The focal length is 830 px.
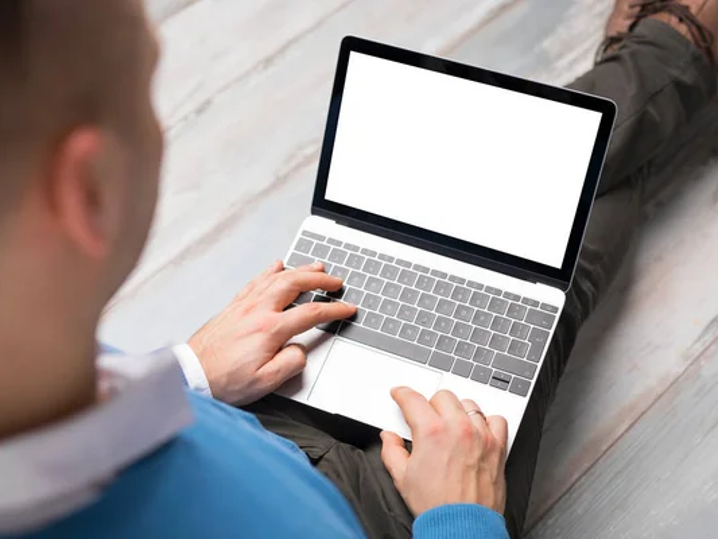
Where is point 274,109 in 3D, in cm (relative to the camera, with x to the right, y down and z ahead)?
(-12, -23, 119)

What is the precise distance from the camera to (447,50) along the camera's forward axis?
3.92ft

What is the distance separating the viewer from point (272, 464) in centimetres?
55

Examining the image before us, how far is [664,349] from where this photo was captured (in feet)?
3.29

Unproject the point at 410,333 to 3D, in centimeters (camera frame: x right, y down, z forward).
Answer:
(5, 6, 83)

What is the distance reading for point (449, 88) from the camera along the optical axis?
814 mm

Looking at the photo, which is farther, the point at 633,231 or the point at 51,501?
the point at 633,231

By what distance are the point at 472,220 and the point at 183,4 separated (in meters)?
0.68

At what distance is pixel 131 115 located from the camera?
0.36 metres

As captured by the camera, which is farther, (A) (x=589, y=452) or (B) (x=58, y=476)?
(A) (x=589, y=452)

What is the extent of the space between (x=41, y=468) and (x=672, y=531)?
75cm

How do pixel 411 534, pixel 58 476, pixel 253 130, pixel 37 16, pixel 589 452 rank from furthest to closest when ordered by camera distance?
pixel 253 130, pixel 589 452, pixel 411 534, pixel 58 476, pixel 37 16

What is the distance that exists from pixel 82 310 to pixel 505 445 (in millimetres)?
491

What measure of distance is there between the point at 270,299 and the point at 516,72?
1.83ft

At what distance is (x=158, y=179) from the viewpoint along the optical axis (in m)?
0.40

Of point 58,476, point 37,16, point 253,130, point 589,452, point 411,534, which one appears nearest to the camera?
point 37,16

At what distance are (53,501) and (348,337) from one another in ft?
1.50

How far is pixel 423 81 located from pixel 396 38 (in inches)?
16.2

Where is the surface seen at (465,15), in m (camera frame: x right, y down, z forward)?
(0.16, -0.37, 1.21)

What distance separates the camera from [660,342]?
1.01 metres

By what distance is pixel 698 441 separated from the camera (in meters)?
0.95

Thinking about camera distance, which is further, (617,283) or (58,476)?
(617,283)

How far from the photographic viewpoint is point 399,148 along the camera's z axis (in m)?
0.84
